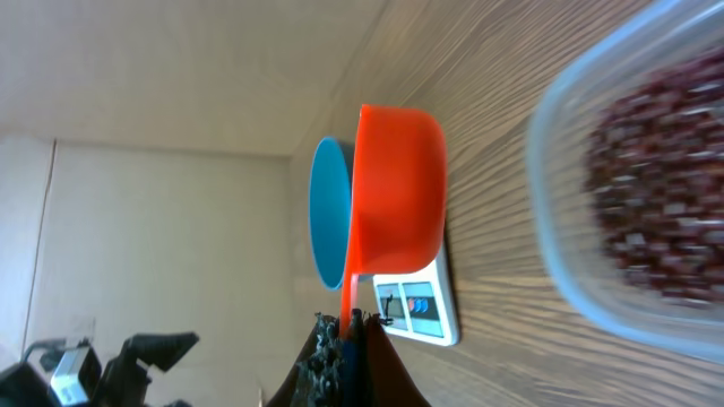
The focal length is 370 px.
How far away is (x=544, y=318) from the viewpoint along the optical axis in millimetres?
258

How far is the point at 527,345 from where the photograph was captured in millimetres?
272

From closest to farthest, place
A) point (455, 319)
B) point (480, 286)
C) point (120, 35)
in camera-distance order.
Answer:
point (480, 286), point (455, 319), point (120, 35)

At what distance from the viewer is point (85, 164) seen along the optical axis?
966 mm

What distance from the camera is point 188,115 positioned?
0.83 meters

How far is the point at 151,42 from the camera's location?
56.8 centimetres

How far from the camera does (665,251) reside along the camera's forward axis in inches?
5.72

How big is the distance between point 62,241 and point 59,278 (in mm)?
94

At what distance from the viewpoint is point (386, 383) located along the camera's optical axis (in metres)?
0.06

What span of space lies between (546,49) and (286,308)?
105.5 cm

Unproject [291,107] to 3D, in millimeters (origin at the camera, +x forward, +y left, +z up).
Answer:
(821, 151, 210)

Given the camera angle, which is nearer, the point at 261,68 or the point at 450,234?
the point at 450,234

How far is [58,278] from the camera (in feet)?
3.01

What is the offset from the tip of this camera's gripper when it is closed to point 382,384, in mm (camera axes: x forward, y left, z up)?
(-34, -4, 5)

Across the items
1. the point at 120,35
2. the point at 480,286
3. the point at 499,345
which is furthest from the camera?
the point at 120,35

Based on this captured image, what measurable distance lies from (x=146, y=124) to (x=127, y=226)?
0.30 meters

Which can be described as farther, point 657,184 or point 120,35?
point 120,35

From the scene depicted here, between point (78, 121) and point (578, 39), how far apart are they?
0.99m

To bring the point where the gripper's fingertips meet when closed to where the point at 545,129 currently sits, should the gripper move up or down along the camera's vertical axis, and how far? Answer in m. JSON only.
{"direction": "up", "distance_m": 0.068}

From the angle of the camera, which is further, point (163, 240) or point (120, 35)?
point (163, 240)

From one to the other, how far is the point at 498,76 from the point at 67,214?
42.80 inches

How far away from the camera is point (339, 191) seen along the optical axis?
0.48 metres

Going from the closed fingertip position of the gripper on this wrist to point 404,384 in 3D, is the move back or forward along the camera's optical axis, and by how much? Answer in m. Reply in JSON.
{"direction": "back", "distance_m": 0.035}

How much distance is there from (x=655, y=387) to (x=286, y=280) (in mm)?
1051

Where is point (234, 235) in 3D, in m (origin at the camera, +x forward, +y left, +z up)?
(1.105, 0.374, -0.102)

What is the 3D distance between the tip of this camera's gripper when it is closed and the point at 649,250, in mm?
133

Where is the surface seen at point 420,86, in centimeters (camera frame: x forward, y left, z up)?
(41.9, -7.0, 13.2)
